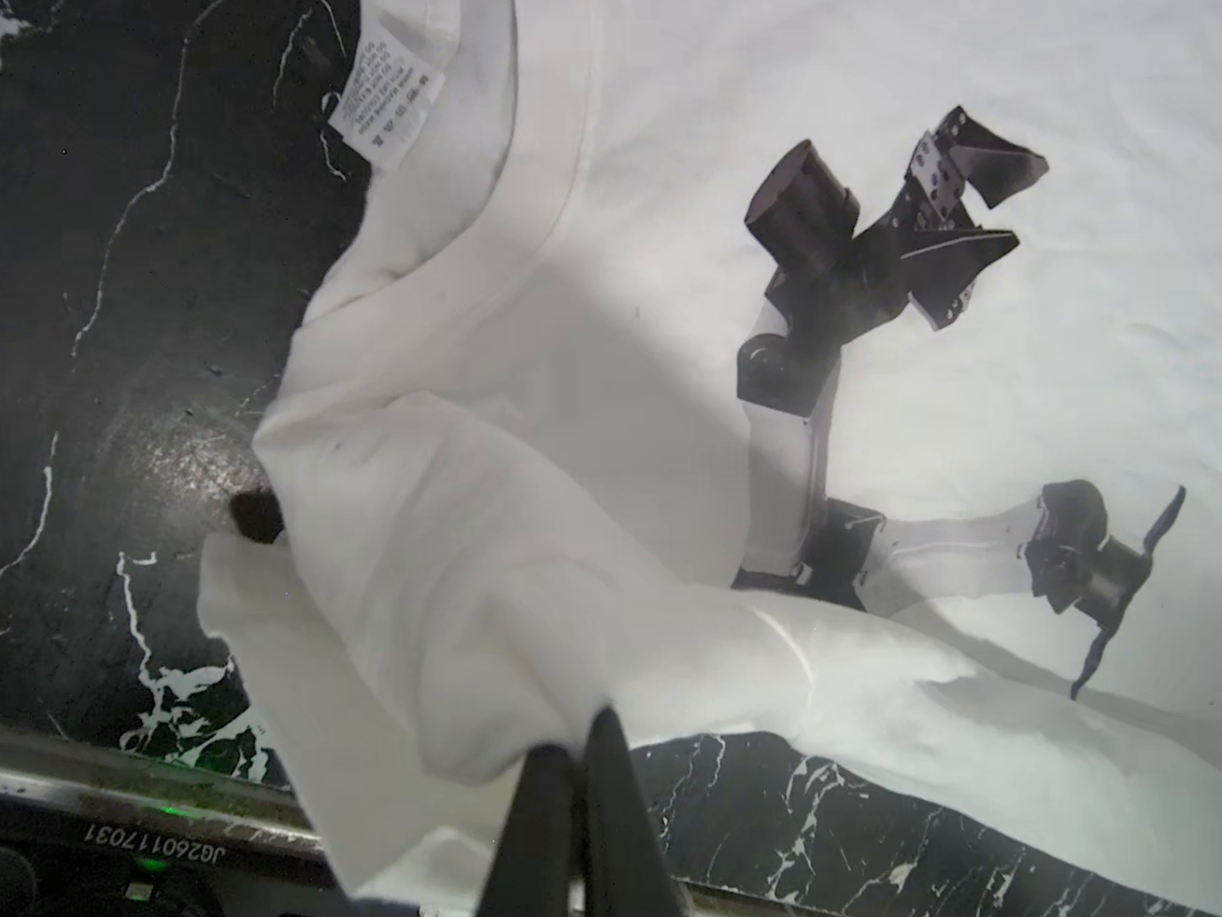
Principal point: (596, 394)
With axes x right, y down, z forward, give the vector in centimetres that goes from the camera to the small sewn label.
(-5.5, -8.1, 18.3)
